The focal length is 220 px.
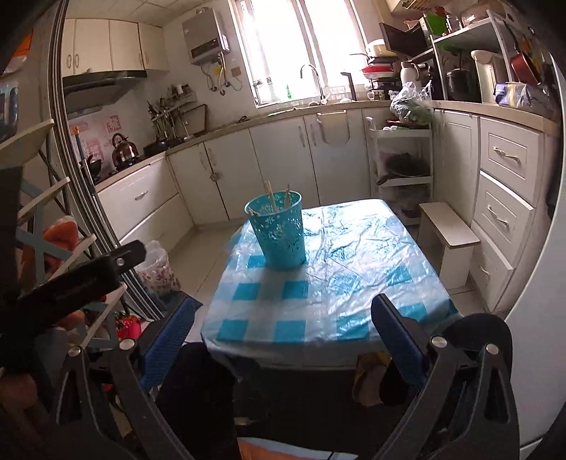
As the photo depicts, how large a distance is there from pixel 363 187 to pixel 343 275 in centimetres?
115.7

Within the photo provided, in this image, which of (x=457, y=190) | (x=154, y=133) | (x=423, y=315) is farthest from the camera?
(x=154, y=133)

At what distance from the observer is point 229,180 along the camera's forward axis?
5.193ft

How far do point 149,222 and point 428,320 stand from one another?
1642 millimetres

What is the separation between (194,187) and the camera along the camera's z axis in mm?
1658

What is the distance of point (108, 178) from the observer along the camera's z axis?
99.2 centimetres

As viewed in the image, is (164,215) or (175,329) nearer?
(175,329)

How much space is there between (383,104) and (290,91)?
37.13 inches

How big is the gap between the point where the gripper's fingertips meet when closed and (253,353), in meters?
0.29

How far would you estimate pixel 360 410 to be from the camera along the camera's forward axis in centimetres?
48.5

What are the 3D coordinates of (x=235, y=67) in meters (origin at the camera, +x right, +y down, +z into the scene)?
(-0.432, -1.579, 1.523)

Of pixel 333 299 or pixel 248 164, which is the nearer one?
pixel 333 299

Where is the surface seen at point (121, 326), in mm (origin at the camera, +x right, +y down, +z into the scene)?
(-479, 265, 477)

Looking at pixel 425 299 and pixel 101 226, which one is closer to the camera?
pixel 425 299

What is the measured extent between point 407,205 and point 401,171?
0.22m

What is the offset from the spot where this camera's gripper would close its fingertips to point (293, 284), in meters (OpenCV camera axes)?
(0.025, 0.068, 0.344)

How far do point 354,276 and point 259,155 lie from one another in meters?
1.22

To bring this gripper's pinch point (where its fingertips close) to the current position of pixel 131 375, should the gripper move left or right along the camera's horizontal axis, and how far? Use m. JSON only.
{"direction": "left", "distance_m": 0.053}

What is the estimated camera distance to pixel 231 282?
1.698 ft

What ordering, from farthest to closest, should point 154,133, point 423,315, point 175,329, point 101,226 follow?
point 154,133 → point 101,226 → point 423,315 → point 175,329

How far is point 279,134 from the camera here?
133.0 centimetres

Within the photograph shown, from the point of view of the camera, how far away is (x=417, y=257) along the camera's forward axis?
43.0cm

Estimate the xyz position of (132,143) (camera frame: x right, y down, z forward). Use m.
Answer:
(-1.254, -0.787, 1.380)

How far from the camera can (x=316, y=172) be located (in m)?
1.44

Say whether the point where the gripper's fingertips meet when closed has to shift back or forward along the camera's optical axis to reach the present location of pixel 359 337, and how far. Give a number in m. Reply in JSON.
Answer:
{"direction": "forward", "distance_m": 0.187}

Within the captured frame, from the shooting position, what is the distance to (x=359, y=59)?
4.469 feet

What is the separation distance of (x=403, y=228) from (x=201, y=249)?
1446 mm
